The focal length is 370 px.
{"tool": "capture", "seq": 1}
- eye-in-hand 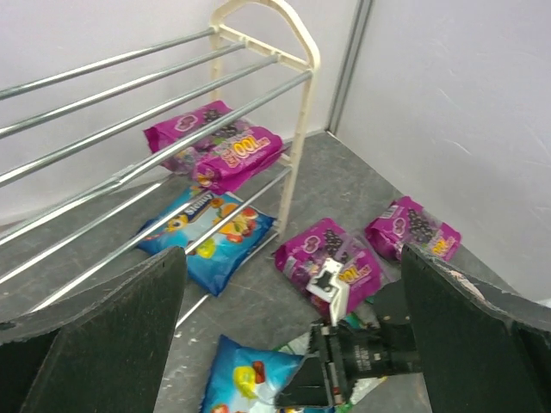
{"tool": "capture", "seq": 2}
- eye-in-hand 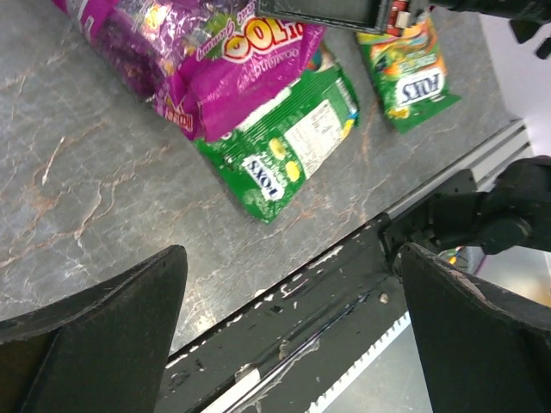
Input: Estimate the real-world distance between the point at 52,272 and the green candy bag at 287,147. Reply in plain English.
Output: Best guess: 19.3 centimetres.
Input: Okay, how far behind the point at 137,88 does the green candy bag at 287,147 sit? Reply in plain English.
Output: It's 5.7 centimetres farther away.
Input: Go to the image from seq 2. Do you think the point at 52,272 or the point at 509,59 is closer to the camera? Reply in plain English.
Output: The point at 52,272, it seems.
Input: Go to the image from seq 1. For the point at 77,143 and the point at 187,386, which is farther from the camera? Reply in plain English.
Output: The point at 187,386 is the farther one.
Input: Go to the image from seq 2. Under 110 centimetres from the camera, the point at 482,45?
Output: Yes
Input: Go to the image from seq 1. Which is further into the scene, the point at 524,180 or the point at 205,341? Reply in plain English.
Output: It's the point at 524,180.
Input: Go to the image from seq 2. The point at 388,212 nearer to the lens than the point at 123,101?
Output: No
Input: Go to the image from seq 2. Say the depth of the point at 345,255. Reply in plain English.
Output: The camera is 37.5 centimetres from the point at 345,255.
